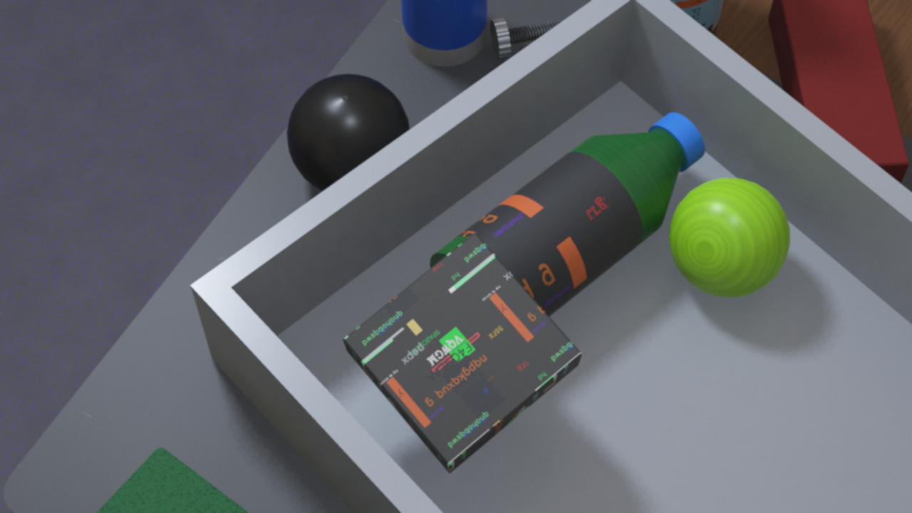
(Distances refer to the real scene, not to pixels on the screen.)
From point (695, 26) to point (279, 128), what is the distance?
1.207 metres

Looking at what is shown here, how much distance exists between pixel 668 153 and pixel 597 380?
0.413ft

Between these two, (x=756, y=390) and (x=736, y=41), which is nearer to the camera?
(x=756, y=390)

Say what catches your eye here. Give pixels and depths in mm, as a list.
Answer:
- block [839, 74]: 850 mm
- box [462, 352]: 706 mm

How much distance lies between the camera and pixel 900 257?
0.774 metres

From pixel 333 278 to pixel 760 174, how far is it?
23.8cm

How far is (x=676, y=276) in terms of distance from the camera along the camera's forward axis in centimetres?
81.7

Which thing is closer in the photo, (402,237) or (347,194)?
(347,194)

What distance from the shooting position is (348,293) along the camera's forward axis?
0.811 m

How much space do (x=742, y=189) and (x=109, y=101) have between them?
1.365 metres

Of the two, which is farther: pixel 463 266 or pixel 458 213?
pixel 458 213

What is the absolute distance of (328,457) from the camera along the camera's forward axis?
2.359ft

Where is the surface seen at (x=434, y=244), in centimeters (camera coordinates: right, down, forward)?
(-1.1, -0.6, 82.7)

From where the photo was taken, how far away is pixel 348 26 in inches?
80.94

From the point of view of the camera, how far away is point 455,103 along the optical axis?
0.787 meters

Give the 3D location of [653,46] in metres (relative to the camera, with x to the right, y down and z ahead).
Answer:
(0.109, -0.115, 0.837)

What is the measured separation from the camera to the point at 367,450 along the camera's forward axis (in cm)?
68.5

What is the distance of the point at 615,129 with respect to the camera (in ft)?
2.847
